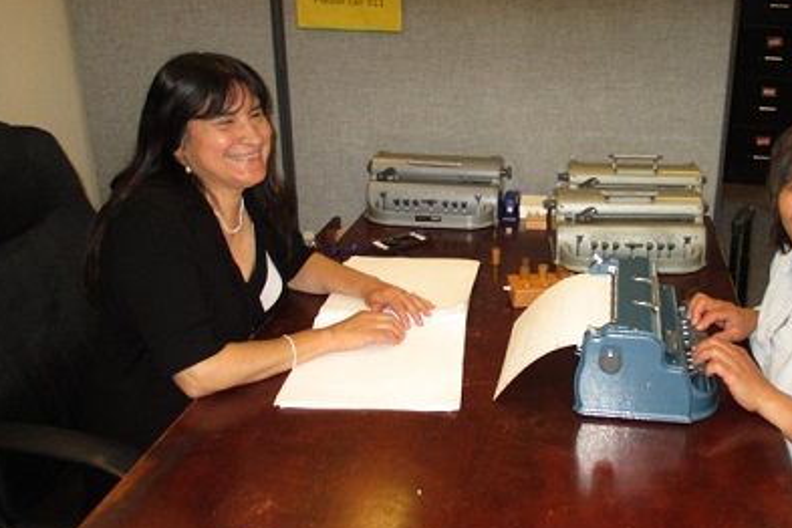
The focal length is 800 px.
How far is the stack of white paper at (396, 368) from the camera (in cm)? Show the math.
Edge pixels: (277, 393), (462, 393)
Real span: about 27.5 cm
Span in the image = 462 - 277 = 185 px
Depth = focal length * real span / span in the image = 800 * 27.5 / 185 = 118.9 cm
